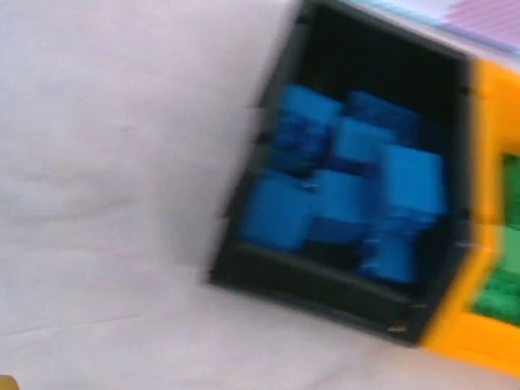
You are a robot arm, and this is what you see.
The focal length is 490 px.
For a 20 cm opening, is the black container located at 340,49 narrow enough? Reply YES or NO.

YES

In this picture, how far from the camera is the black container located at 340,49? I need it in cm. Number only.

31.6

